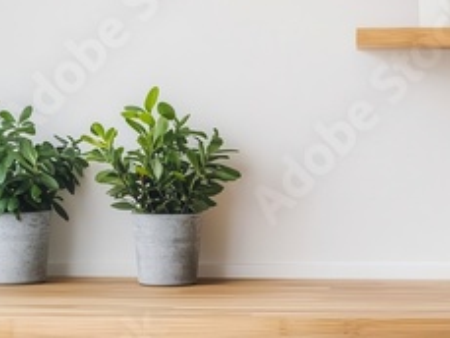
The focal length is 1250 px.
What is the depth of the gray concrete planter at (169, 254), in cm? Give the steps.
Edge pixels: (164, 214), (164, 286)
Physical span ≈ 15.3 cm
Apparent span = 286 − 214 = 72 px
Depth = focal length × physical span ÷ apparent span = 1250 × 15.3 ÷ 72 = 265.6 cm
